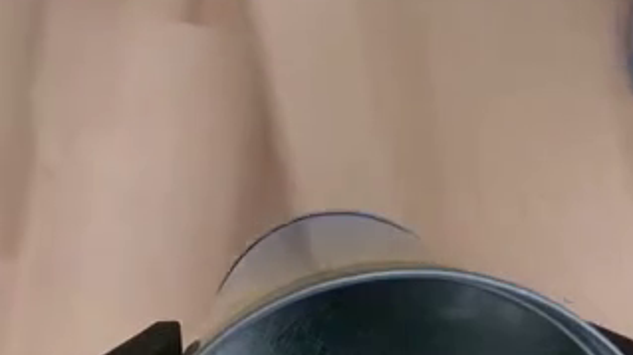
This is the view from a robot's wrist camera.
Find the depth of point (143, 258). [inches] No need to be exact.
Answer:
The depth is 14 inches.
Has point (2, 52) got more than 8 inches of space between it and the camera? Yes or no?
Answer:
yes
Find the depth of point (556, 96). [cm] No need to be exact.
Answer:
That's 23 centimetres.
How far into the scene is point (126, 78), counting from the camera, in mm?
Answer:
354 millimetres, roughly.
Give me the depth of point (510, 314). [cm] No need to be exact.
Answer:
Somewhere near 9 centimetres.
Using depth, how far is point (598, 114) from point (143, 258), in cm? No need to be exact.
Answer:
Approximately 23 centimetres.
